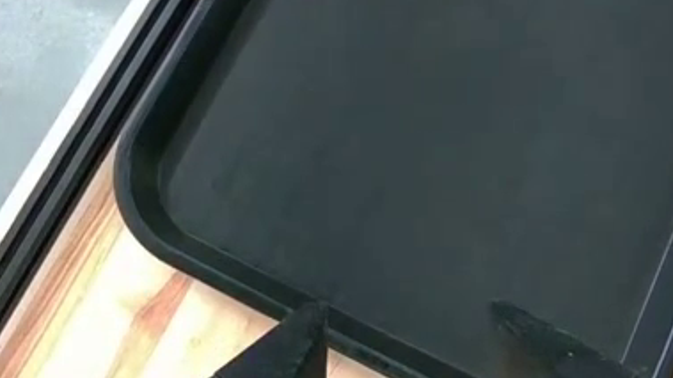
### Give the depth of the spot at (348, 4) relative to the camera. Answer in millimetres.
405mm

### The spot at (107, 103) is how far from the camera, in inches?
15.3in

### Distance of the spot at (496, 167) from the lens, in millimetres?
364mm

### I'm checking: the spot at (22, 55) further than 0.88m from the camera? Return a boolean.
true

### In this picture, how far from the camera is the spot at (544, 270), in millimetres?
344mm

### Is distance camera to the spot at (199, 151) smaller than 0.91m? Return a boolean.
true

